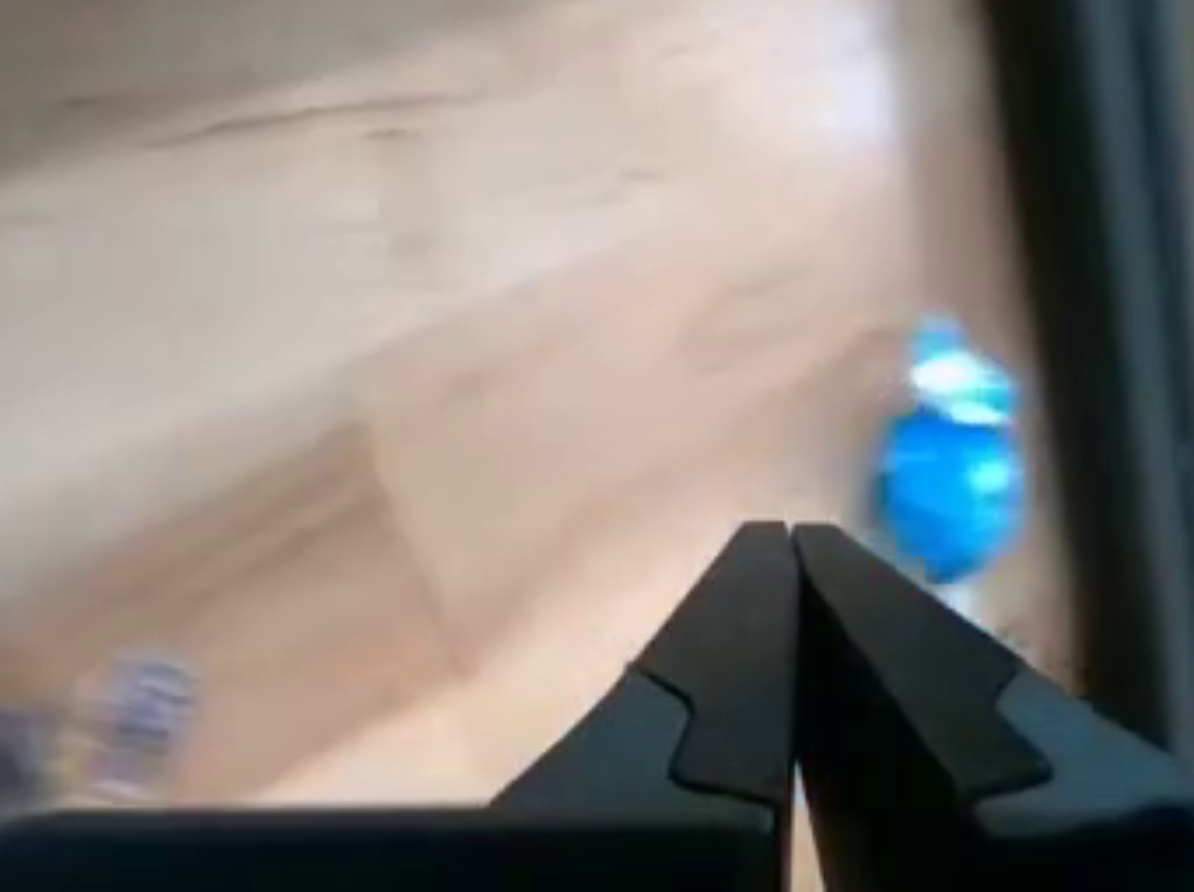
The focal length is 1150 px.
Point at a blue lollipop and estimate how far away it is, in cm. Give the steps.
Pixel: (950, 484)
Edges: (948, 320), (948, 582)
Span in pixels = 582 - 320 = 262 px
Real span ≈ 3.9 cm
Distance from the camera = focal length · real span / span in pixels = 1150 · 3.9 / 262 = 17.1 cm
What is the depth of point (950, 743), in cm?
6.5
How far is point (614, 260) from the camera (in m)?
0.139
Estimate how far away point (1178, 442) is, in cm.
18.3
